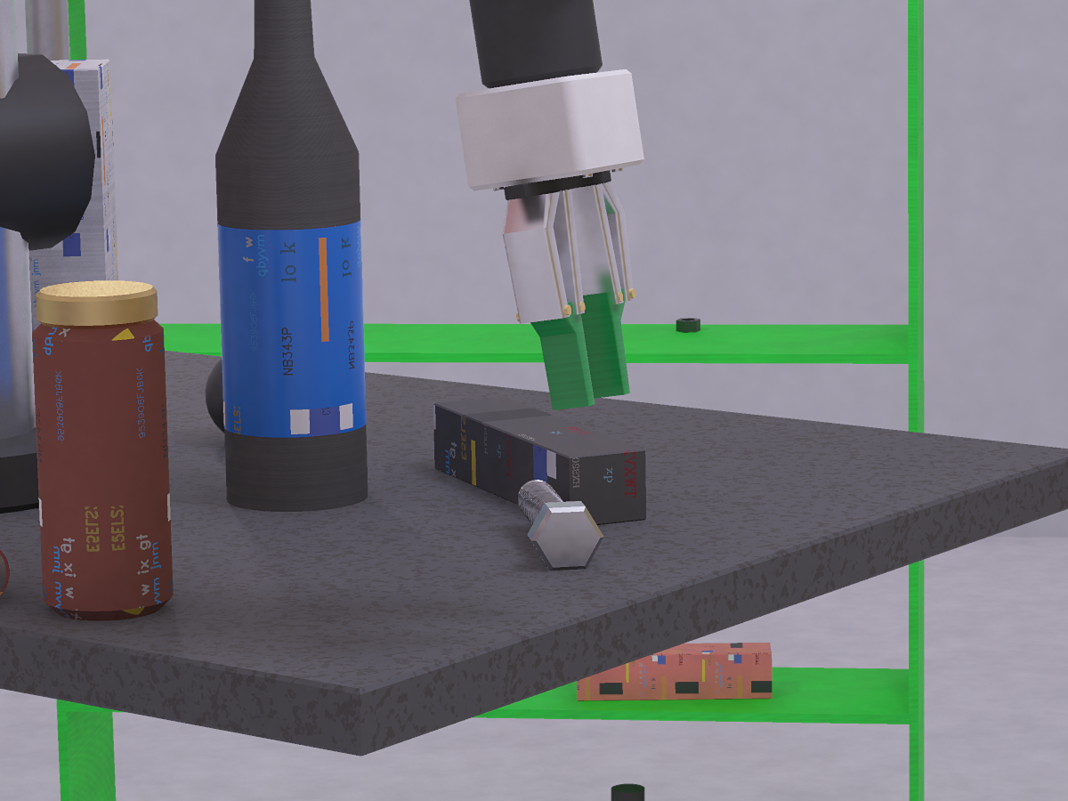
Query: How far back from the lens is the jar at (102, 450)?
Result: 1.73 meters, roughly.
Query: does the bolt at (559, 527) exceed 0.8 meters in distance from the camera
Return a boolean.
Result: true
Query: I need to know which is nearer the camera, the spot at (892, 209) or the box at (541, 451).
Result: That's the box at (541, 451).
Query: How much further from the lens than the spot at (236, 509) is the spot at (141, 725)?
Result: The gap is 2.53 meters.
Query: In this image, is the spot at (14, 398) over 1.3 meters away from the camera? Return a boolean.
Result: true
